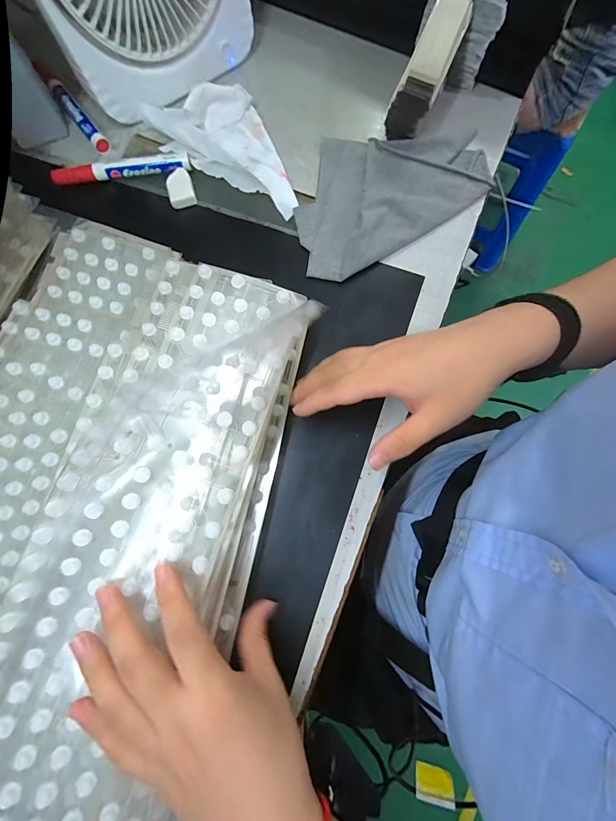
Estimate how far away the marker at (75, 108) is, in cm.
37.1
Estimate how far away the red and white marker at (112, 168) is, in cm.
35.4
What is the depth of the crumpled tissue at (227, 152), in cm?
35.3
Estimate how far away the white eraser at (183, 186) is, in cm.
35.2
